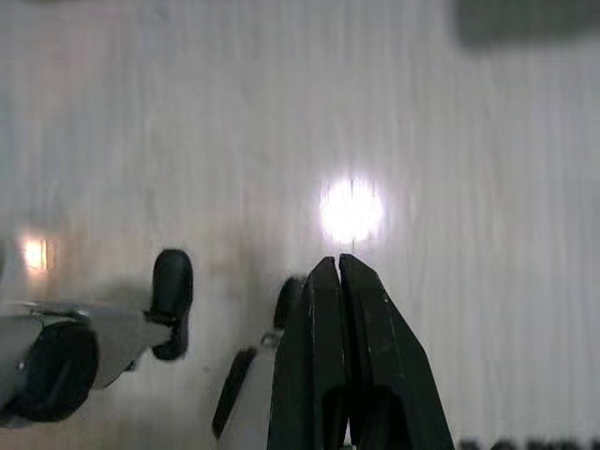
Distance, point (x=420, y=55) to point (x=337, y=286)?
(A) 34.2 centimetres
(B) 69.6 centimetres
(B) 69.6 centimetres
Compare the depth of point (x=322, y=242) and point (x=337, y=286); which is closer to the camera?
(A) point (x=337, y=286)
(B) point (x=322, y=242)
(A) point (x=337, y=286)
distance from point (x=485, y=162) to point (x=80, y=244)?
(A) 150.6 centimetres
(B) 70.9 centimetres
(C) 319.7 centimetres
(B) 70.9 centimetres
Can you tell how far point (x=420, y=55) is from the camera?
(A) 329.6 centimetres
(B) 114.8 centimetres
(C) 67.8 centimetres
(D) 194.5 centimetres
(C) 67.8 centimetres
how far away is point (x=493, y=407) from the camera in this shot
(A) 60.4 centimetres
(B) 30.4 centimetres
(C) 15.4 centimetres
(A) 60.4 centimetres
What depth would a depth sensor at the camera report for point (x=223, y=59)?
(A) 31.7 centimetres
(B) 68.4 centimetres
(B) 68.4 centimetres
